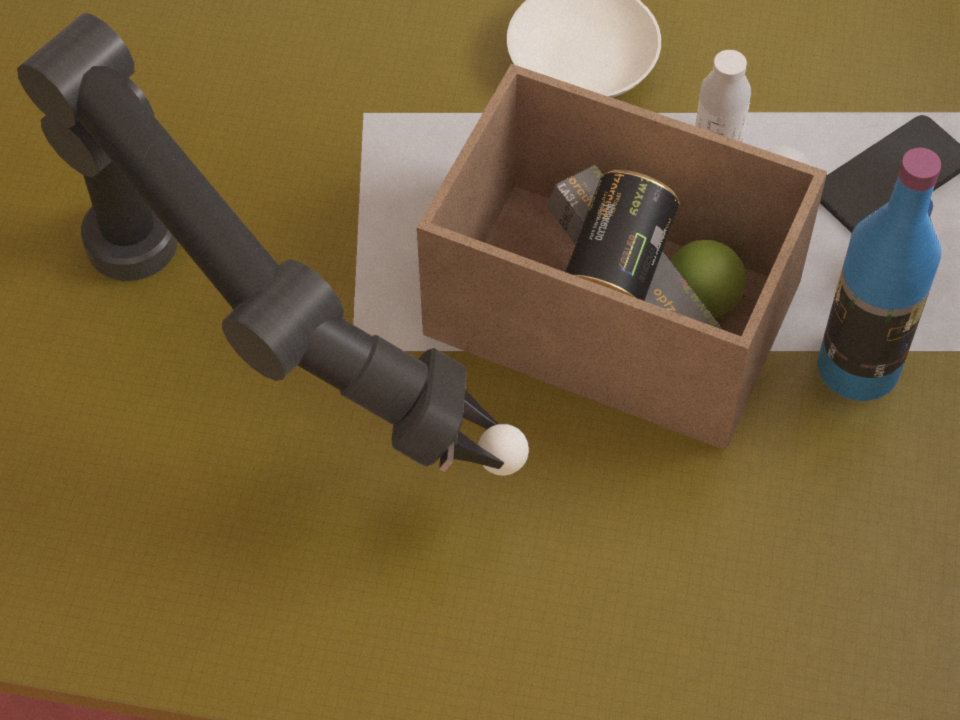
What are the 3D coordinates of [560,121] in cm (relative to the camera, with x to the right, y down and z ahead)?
(7.4, -21.8, 172.8)

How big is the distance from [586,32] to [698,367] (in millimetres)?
494

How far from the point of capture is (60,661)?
1.584 metres

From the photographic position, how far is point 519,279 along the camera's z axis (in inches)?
63.24

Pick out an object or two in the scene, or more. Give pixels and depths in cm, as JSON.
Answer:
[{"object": "can", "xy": [624, 232], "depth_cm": 163.0}, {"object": "bottle", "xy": [725, 96], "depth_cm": 177.1}]

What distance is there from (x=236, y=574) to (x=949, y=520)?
0.622 meters

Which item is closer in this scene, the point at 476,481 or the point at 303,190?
the point at 476,481

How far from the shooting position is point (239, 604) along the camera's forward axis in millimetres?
1611

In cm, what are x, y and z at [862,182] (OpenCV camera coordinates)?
(37.2, -17.2, 183.4)

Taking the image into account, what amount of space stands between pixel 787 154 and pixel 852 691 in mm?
516

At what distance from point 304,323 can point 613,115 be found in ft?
1.234

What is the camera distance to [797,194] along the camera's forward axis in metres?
1.667

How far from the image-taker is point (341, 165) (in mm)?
1860

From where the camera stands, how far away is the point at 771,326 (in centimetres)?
166.7

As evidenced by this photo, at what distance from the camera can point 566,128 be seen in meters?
1.733

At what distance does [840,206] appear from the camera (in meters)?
1.819
